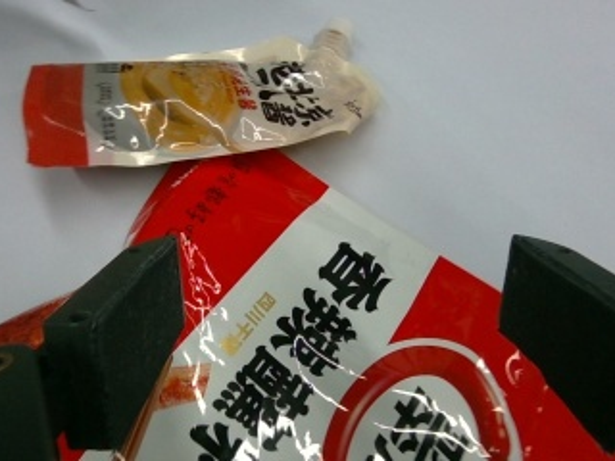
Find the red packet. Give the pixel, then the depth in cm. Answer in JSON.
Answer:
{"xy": [333, 346], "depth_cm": 15.3}

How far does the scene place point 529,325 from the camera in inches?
3.48

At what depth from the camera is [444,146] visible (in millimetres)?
219

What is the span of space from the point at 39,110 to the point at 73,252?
0.06 meters

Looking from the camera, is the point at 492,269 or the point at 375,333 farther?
the point at 492,269

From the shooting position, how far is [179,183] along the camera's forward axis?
16.9 centimetres

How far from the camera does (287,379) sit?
144 mm

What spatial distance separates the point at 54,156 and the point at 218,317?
0.09 m

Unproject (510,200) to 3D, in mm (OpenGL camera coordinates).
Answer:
(100, 15, -206)

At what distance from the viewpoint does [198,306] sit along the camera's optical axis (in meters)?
0.14

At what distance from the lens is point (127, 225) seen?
0.18 metres

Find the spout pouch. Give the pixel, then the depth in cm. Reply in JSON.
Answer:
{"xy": [198, 95], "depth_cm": 18.2}

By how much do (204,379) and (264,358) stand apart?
0.83 inches

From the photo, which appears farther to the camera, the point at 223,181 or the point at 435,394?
the point at 223,181

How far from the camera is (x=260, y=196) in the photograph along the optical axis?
0.17m

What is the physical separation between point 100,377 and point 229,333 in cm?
8.4

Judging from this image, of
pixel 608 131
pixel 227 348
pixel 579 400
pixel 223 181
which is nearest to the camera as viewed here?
pixel 579 400

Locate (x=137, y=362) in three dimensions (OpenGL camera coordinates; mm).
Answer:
(-30, -23, -72)

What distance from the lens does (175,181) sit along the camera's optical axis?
17.3cm
